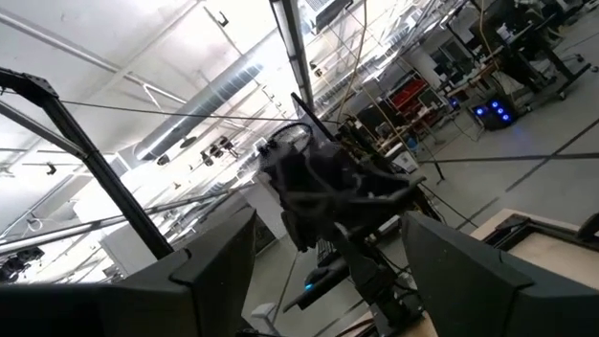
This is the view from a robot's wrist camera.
The surface at (386, 68) appears at a camera distance of 5.19 m.
Between the surface at (501, 40) and the surface at (520, 191), the one more in the foreground is the surface at (520, 191).
Relative to the camera, the surface at (566, 47) sits at a depth of 4.75 m.
Between the surface at (163, 270) and the surface at (368, 87), the nearer to the camera turns out to be the surface at (163, 270).
The depth of the surface at (316, 313) is 3.39 m.
The distance from the surface at (501, 40) to the surface at (368, 87) is 1.93 m.
Between the surface at (316, 313) and the surface at (566, 47), the distance is 5.43 m.
